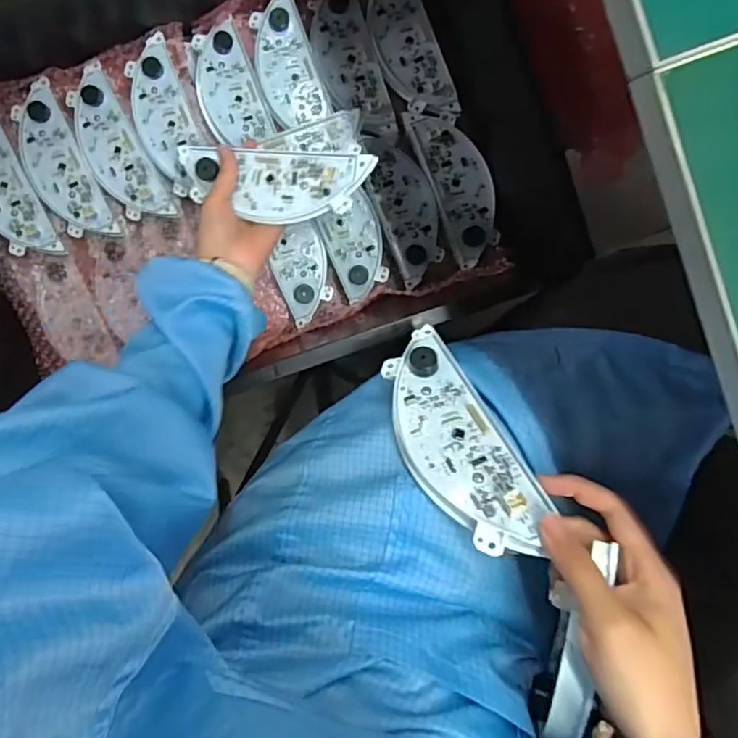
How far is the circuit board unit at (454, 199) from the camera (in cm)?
60.6
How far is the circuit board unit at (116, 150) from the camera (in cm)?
61.1
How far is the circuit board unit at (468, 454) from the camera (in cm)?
39.1
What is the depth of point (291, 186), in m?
0.503
